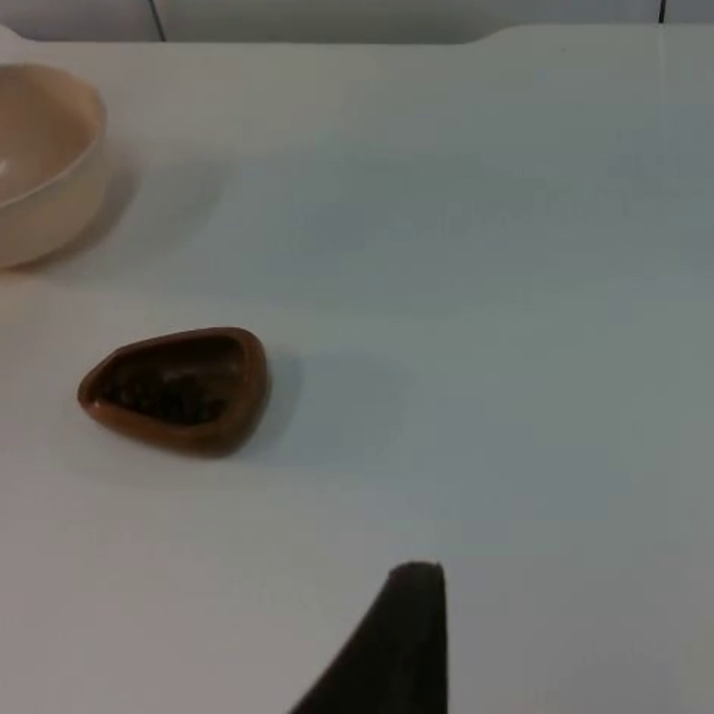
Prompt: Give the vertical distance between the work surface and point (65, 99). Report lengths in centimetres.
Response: It's 5.5 cm up.

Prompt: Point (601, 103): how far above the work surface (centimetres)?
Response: It's 0.0 cm up.

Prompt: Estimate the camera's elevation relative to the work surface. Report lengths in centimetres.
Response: It's 38.1 cm up.

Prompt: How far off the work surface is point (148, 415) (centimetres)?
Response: It's 1.7 cm up.

